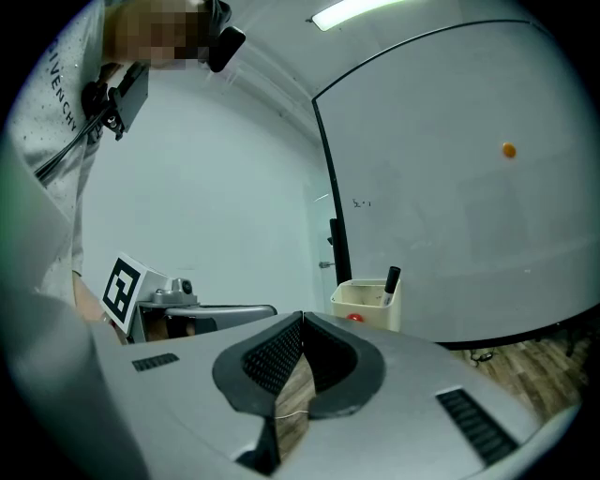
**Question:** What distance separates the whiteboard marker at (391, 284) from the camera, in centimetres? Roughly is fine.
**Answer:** 19cm

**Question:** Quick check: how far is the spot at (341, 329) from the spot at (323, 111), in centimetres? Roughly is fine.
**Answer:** 67cm

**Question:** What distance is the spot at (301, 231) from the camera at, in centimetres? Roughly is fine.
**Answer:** 177cm

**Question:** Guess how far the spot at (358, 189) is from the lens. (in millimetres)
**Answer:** 344mm

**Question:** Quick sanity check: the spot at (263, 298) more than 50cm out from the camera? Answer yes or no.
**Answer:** yes

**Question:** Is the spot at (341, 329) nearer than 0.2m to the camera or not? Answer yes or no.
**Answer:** yes

